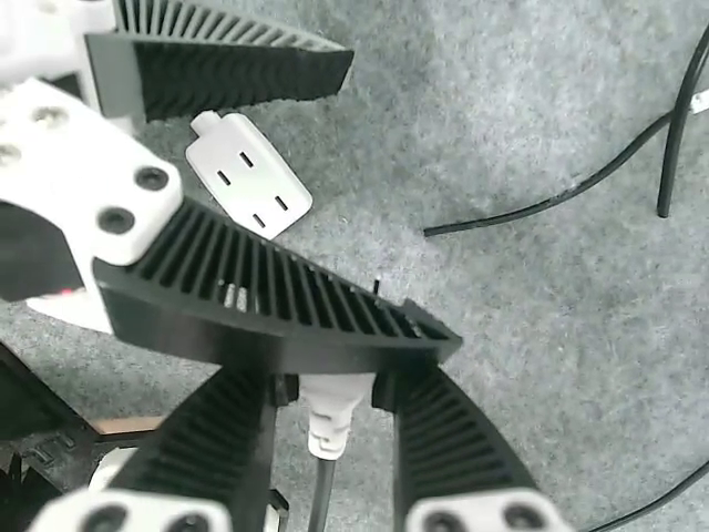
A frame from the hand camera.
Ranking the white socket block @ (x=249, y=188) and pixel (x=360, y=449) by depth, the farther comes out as pixel (x=360, y=449).
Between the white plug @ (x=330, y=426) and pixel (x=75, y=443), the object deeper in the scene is pixel (x=75, y=443).
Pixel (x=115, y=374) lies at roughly 25.0 centimeters from the camera.
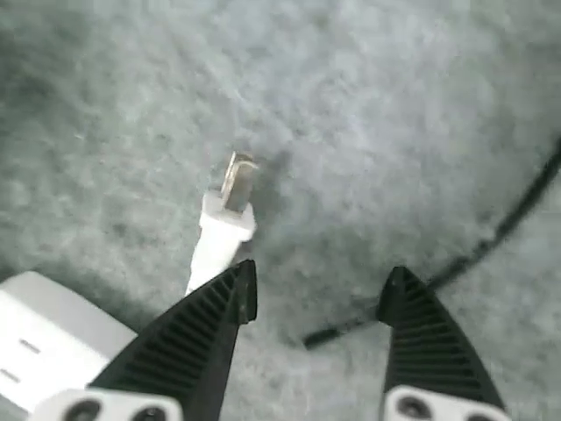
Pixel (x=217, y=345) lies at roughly 9.6 centimeters from the camera.
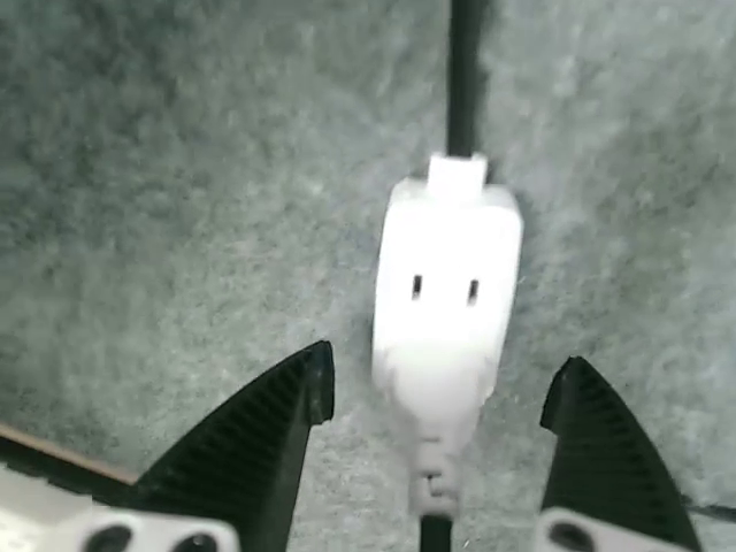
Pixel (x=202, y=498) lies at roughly 8.1 centimeters from the camera.
